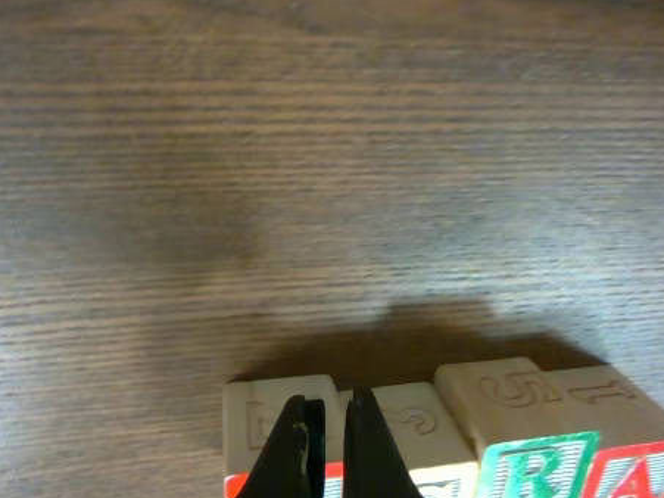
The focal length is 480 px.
Camera-to-spot at pixel <426, 400> range? Tell me briefly. About 13.2 cm.
The spot at pixel <71, 470> — depth? Tell me briefly. The camera is 12.9 cm from the spot at pixel <71, 470>.
Estimate the distance between the camera and the spot at pixel <109, 22>. Tell me briefly. The camera is 9.0 cm from the spot at pixel <109, 22>.
From this vantage point, how far off is the spot at pixel <464, 439>? Tell me briefly. About 12.1 cm from the camera.
Camera distance of the spot at pixel <337, 236>? Tell me briefly. Roughly 11.7 cm.
Compute the depth of the spot at pixel <332, 367> in camera coordinates. Tell me briefly. Close to 13.2 cm.
What's the distance to the spot at pixel <181, 236> from the camera position? Tell me briefly. Somewhere near 10.9 cm.
